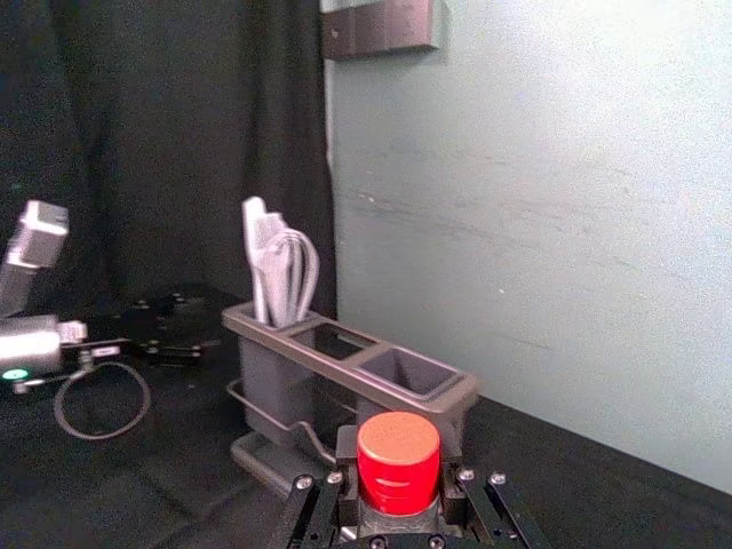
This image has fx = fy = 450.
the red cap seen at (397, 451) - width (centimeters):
2
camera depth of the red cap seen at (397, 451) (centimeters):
13
